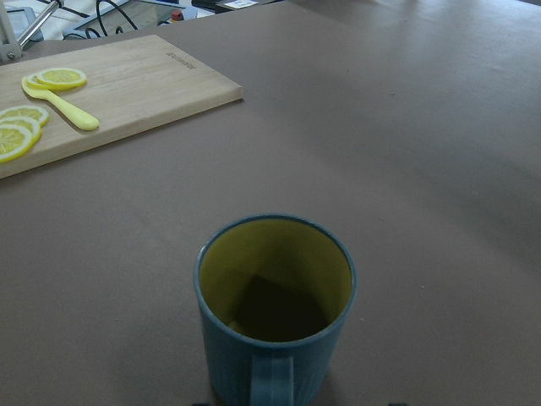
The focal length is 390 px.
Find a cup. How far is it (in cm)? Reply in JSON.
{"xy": [275, 278], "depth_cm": 25.9}
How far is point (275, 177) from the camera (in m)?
0.413
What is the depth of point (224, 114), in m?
0.504
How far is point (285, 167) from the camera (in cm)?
42.6
